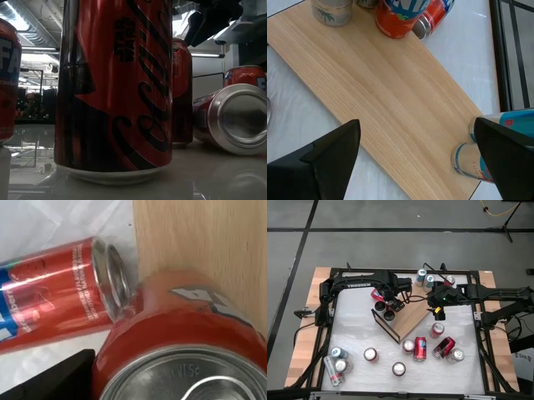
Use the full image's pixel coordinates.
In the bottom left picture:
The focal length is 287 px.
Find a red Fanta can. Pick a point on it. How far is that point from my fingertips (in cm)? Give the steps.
Where the fingertips would meet: at (179, 361), depth: about 11.0 cm
Red Fanta can: at (31, 308), depth: about 17.8 cm
Ahead = object depth - fingertip depth = 17.8 - 11.0 = 6.8 cm
Right of the fingertips: about -8.6 cm
Down from the fingertips: about -2.1 cm
Total distance = sqrt(ahead^2 + right^2 + down^2) = sqrt(6.8^2 + (-8.6)^2 + (-2.1)^2) = 11.2 cm
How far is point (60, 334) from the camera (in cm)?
19.2
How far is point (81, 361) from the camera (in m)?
0.09
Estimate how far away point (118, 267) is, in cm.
20.0
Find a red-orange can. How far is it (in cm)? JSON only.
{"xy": [190, 352], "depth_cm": 7.7}
